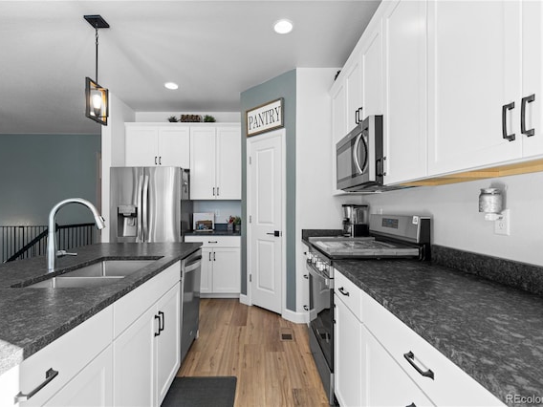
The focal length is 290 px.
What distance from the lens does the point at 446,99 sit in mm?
1168

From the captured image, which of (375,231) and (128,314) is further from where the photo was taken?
(375,231)

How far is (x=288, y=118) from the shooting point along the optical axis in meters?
3.23

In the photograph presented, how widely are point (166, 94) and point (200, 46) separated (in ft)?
4.51

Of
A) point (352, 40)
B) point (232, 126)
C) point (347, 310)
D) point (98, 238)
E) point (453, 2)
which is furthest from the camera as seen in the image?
point (98, 238)

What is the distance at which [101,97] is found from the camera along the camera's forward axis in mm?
2249

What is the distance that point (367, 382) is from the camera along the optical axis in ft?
4.13

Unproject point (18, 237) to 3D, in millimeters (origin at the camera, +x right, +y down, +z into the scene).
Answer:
(-5042, 677, 5661)

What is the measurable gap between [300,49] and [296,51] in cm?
5

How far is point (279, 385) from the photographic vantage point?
201 centimetres

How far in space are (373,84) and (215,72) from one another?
1.99 m

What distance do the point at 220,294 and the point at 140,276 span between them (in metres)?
2.79

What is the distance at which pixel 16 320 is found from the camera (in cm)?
81

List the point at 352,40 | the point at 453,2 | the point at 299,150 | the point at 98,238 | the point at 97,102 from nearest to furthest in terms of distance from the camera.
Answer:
the point at 453,2, the point at 97,102, the point at 352,40, the point at 299,150, the point at 98,238

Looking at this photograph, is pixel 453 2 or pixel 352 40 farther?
pixel 352 40

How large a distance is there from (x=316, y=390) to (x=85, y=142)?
20.3 feet

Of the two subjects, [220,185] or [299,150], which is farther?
[220,185]

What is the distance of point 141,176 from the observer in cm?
383

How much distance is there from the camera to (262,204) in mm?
3502

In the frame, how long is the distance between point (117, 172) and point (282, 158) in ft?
7.34

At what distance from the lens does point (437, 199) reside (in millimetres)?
1775

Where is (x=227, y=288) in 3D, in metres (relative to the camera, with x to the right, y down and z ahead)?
(-0.61, 1.16, 3.98)

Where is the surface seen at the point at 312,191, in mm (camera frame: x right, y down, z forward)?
(433, -128, 3163)
